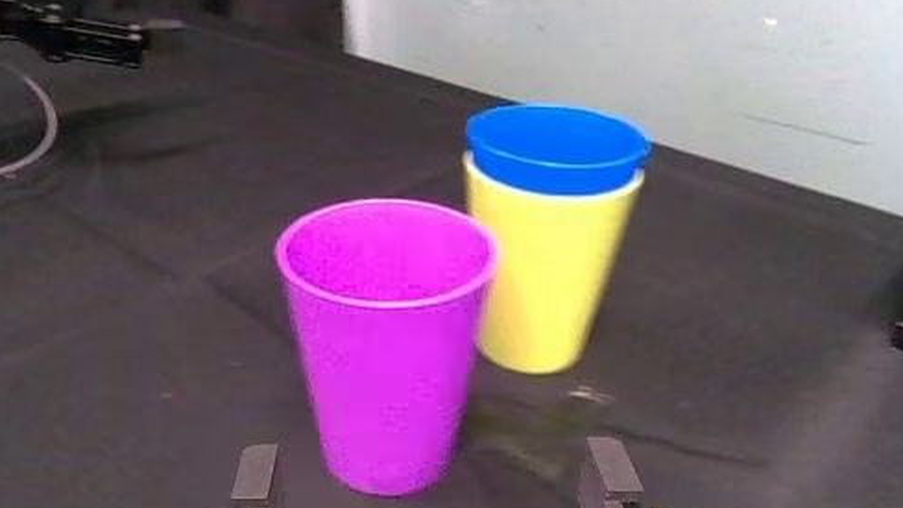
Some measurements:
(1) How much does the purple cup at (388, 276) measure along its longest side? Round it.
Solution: 9 centimeters
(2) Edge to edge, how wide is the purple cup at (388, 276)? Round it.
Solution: 5 centimeters
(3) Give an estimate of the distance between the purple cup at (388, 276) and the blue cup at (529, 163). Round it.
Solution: 6 centimeters
